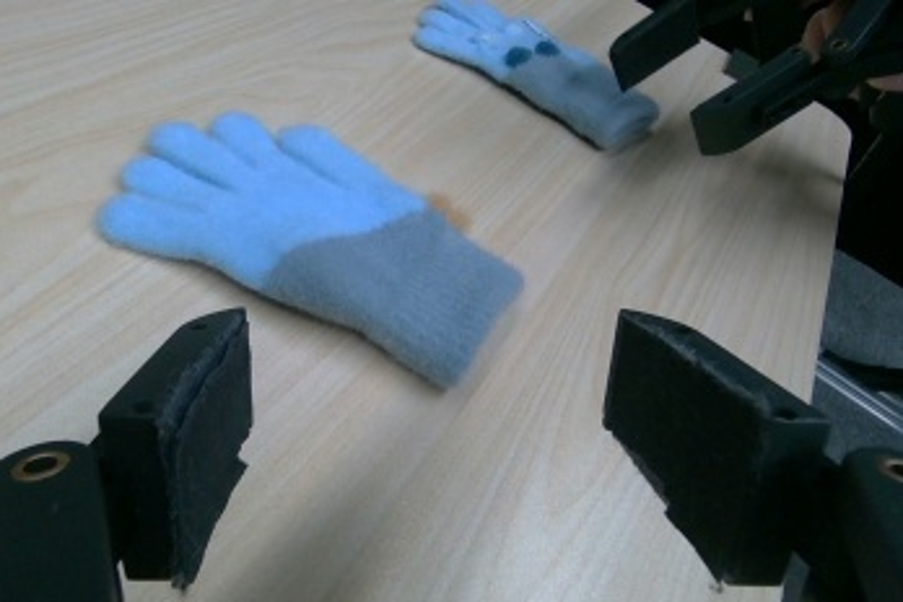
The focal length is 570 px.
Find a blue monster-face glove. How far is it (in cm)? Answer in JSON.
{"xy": [268, 206], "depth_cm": 18.6}
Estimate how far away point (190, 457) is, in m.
0.072
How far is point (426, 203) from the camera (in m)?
0.202
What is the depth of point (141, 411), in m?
0.067
